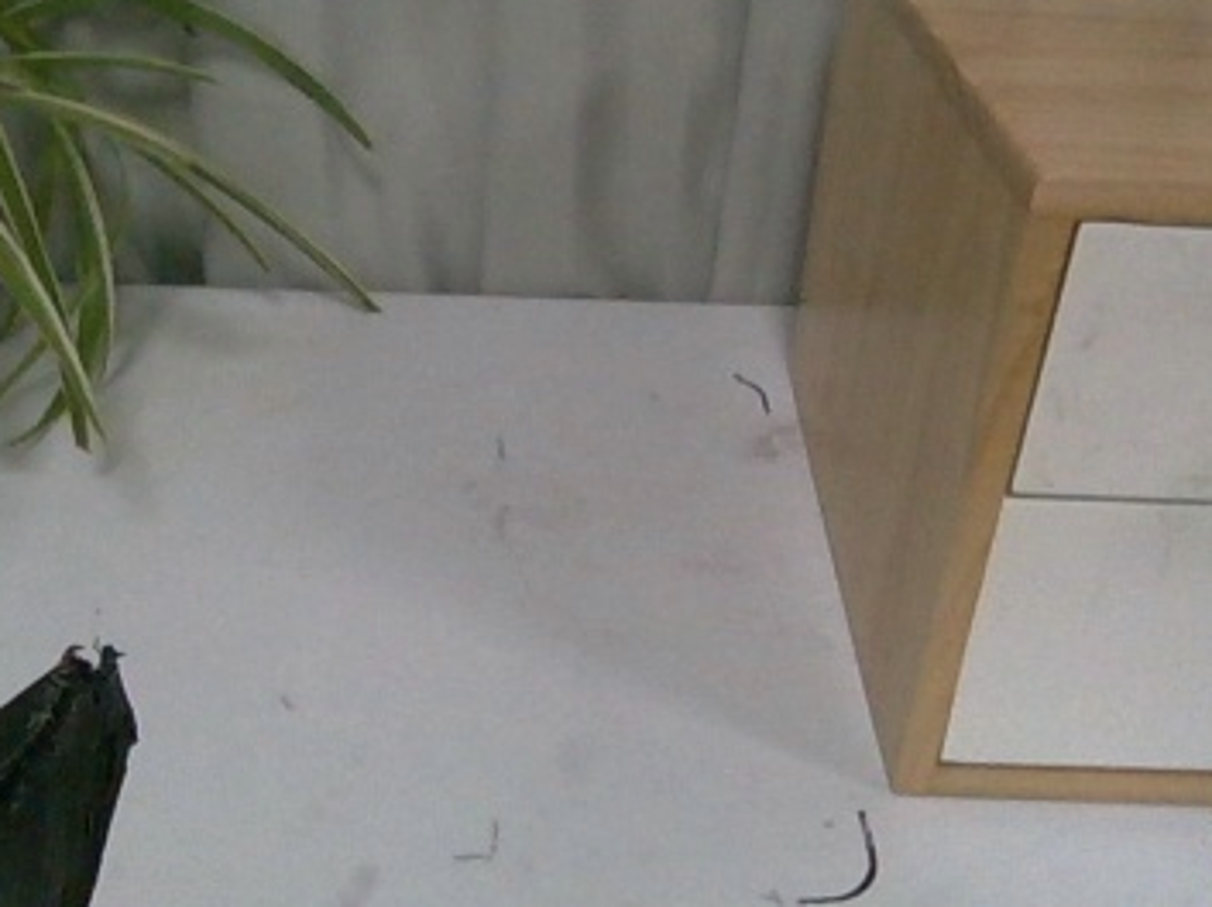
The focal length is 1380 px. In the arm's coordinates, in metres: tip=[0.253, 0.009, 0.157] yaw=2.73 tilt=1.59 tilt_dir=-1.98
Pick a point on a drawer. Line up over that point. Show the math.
Drawer: at (1186, 362)
Spot straight below the gripper: below the picture
Offset right in the picture: about 0.159 m
Offset up in the picture: about 0.223 m
Picture right, in the arm's axes = (cos(yaw), sin(yaw)) = (cos(2.73), sin(2.73)) = (-0.916, 0.400)
Picture up, in the arm's axes = (-sin(yaw), cos(yaw)) = (-0.400, -0.916)
Move = offset right * picture right + offset up * picture up = 0.159 * (-0.916, 0.400) + 0.223 * (-0.400, -0.916) = (-0.235, -0.141) m
Target = tip + move = (0.253, 0.009) + (-0.235, -0.141) = (0.018, -0.132) m
Distance to move = sqrt((-0.235)^2 + (-0.141)^2) = 0.274 m
Lined up already (within 0.02 m)? 0.274 >= 0.02, so no
